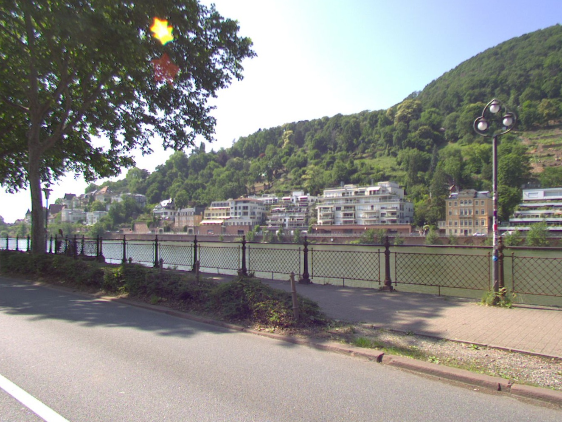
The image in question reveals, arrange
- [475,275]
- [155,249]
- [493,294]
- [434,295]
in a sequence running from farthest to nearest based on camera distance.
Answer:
[155,249] → [434,295] → [475,275] → [493,294]

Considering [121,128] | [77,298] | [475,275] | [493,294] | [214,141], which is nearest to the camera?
[493,294]

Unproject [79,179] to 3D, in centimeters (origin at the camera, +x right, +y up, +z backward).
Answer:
(-1604, 239, -3350)

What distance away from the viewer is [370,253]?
10.3m

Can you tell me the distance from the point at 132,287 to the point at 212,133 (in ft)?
46.1

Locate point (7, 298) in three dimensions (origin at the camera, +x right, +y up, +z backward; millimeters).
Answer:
(-6486, -2008, -9901)

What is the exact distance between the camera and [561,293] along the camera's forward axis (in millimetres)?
7863

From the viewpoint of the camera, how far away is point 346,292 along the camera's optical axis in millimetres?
10151

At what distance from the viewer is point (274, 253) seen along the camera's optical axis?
1271 centimetres

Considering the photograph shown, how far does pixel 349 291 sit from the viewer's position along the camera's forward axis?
10289 millimetres

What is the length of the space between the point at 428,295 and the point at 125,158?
25278mm

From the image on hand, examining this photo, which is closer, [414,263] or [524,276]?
[524,276]

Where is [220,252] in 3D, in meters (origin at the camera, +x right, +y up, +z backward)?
(-2.00, -1.34, -14.01)

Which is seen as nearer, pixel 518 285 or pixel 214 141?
pixel 518 285

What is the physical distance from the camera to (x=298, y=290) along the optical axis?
34.9 ft

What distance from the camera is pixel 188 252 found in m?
15.4

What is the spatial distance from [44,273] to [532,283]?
13.8 metres

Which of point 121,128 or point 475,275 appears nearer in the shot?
point 475,275

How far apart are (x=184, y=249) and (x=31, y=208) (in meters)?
9.15

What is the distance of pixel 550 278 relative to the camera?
7997 mm

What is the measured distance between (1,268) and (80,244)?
802 cm

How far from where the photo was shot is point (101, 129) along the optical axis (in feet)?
88.4

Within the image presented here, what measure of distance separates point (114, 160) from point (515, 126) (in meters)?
26.6
